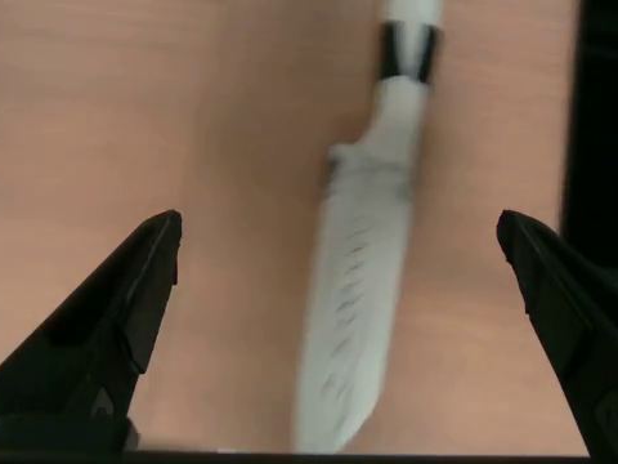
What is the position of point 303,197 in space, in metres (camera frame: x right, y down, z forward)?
(-0.003, -0.019, 0.241)

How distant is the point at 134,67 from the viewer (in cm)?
25.6

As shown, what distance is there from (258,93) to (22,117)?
0.140m

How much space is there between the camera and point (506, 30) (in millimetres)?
265

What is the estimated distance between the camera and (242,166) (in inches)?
9.62

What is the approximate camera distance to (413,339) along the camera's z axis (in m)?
0.226

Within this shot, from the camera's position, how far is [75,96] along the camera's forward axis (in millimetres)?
251

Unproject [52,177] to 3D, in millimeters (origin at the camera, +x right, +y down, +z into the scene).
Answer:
(-148, -31, 241)

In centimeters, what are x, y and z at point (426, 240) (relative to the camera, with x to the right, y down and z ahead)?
(6.6, 0.5, 23.7)

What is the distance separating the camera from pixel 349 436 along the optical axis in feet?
0.678

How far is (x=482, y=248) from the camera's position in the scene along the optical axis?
0.237 meters

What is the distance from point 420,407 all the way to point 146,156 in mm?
207

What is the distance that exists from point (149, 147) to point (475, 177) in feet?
0.627

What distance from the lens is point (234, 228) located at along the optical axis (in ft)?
0.778

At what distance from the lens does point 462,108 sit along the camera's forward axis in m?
0.253

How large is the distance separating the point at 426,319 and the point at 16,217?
0.774 feet

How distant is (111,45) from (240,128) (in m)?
0.098

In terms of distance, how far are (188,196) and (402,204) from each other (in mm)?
121
